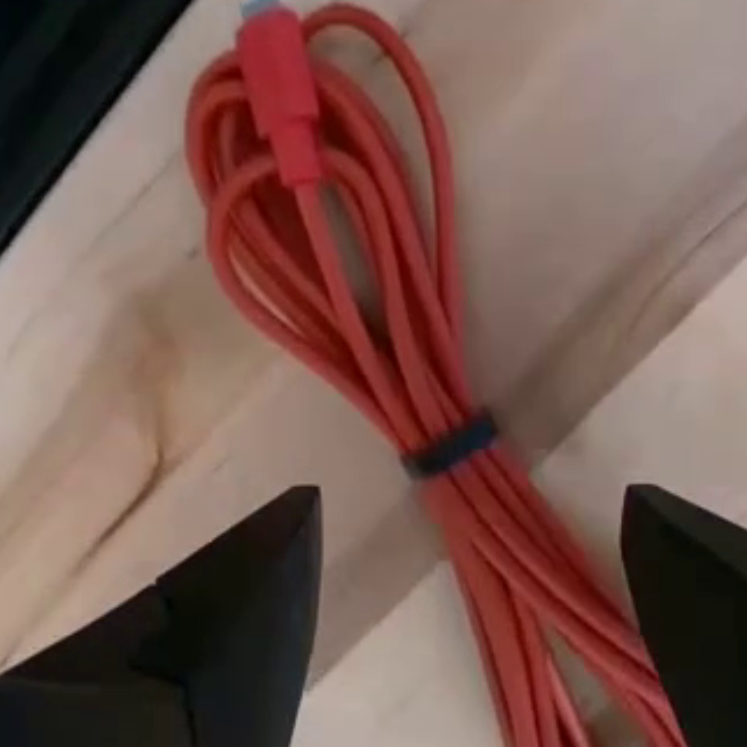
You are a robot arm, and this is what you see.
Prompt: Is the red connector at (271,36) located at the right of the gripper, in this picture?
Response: no

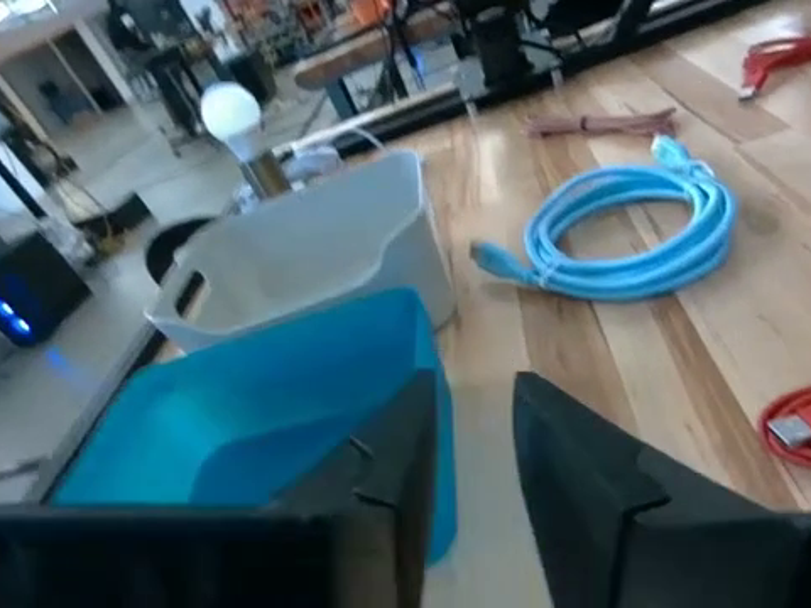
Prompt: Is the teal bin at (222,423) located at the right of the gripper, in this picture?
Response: no

